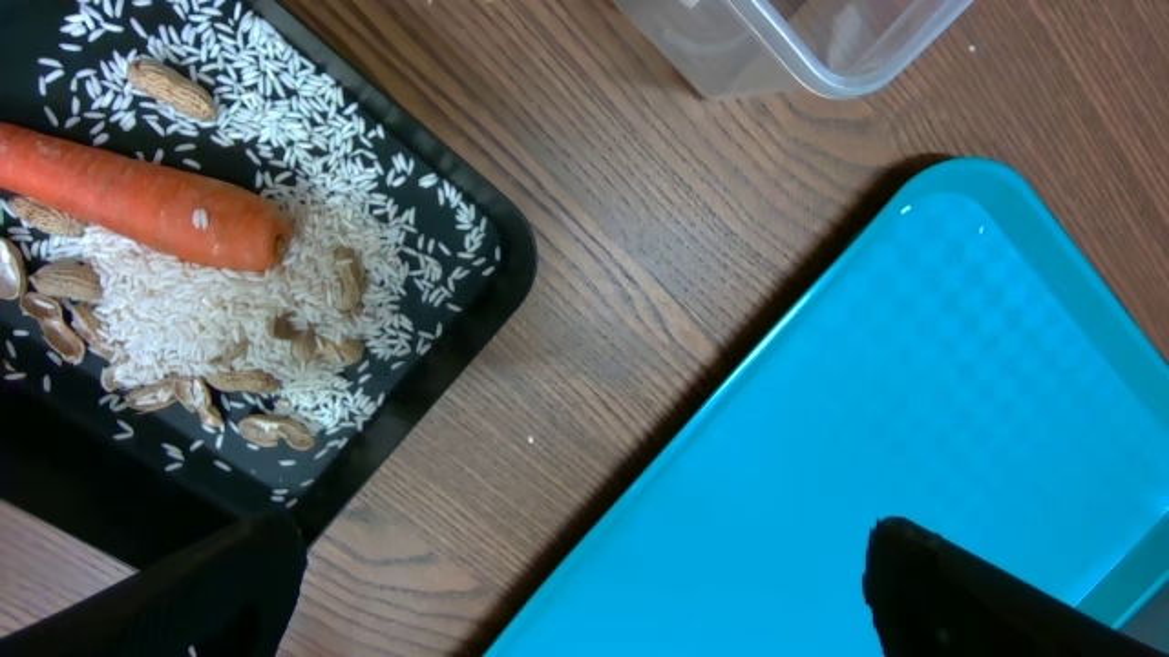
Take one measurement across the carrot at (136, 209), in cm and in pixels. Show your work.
Physical size ≈ 2.6 cm
Edges: (130, 236), (149, 164)
Size in pixels = sqrt((149 - 130)^2 + (236 - 164)^2) = 74 px
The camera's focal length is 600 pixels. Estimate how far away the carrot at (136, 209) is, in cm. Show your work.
Distance from the camera = focal length * physical size / size in pixels = 600 * 2.6 / 74 = 21.1 cm
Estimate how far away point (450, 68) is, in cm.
23.0
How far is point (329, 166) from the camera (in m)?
0.23
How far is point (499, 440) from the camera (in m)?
0.27
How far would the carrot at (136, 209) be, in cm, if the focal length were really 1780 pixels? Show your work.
Distance from the camera = focal length * physical size / size in pixels = 1780 * 2.6 / 74 = 62.5 cm
